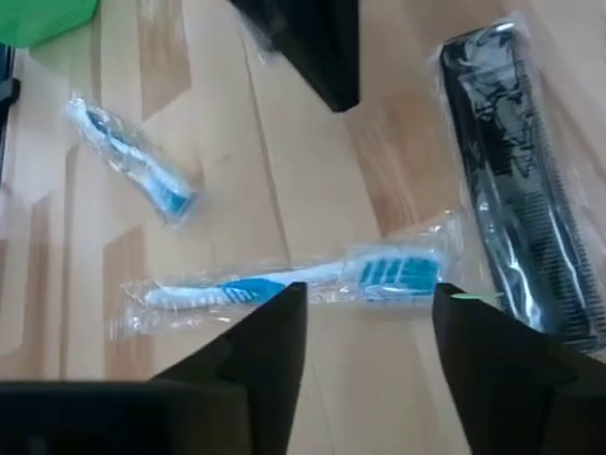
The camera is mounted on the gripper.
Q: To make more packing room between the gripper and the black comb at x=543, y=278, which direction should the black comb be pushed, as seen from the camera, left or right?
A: Right
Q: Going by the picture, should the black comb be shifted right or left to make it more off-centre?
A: Right
